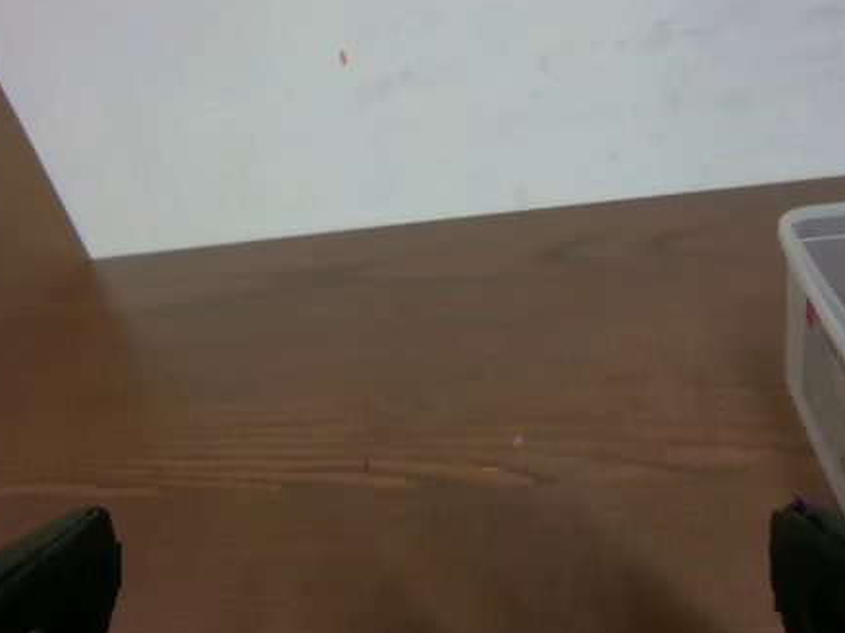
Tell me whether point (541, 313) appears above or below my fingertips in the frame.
Above

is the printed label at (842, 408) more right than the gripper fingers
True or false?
True

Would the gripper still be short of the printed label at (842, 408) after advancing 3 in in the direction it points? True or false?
True

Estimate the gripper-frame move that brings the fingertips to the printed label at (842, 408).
5.7 in to the right, then 2.6 in down, then 5.1 in forward

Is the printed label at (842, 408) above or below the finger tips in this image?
Above

